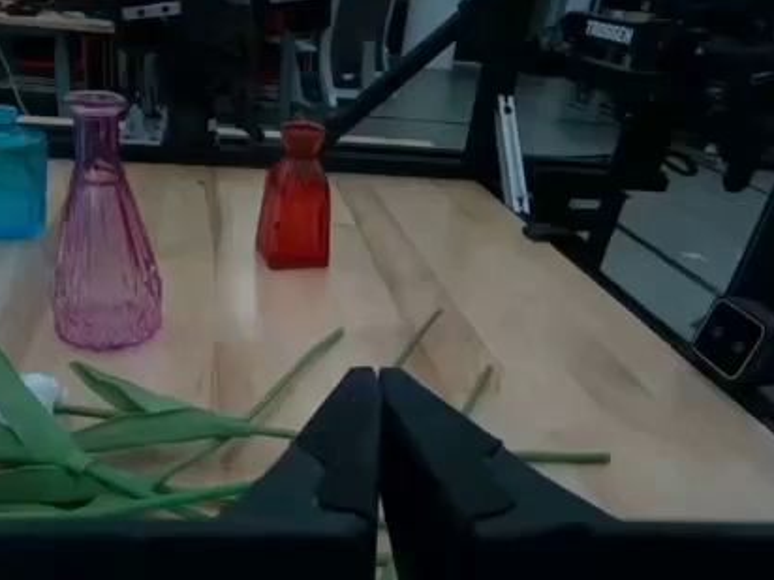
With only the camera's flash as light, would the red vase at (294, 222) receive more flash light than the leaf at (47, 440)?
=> No
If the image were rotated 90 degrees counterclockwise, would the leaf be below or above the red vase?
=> Below
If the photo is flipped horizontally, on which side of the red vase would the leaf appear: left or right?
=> Right
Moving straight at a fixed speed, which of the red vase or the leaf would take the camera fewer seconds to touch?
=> The leaf
